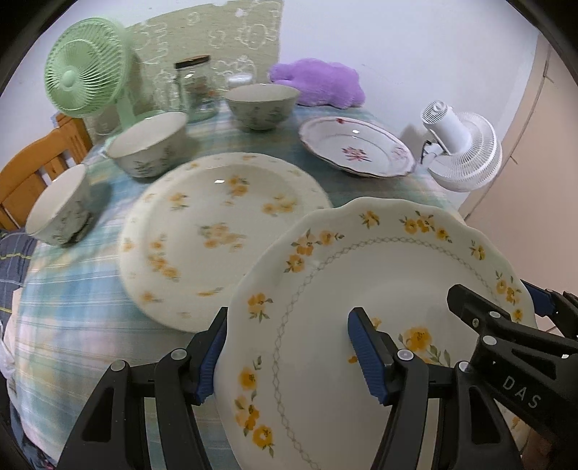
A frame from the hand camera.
### Give the depth of the purple plush at (x=318, y=83) relative to the camera. A rough figure will do.
about 377 mm

### Please tell me the depth of the red-flowered plate at (x=356, y=152) as seen from the camera. A rough figure will do.
about 306 mm

### Which is nearest the camera out of the point at (x=181, y=296) and the point at (x=189, y=234)?
the point at (x=181, y=296)

### Is the point at (x=288, y=239) less than 200 mm away from where the picture was taken?
yes

### Depth reading at the point at (x=366, y=139)? A rough figure will do.
about 327 mm

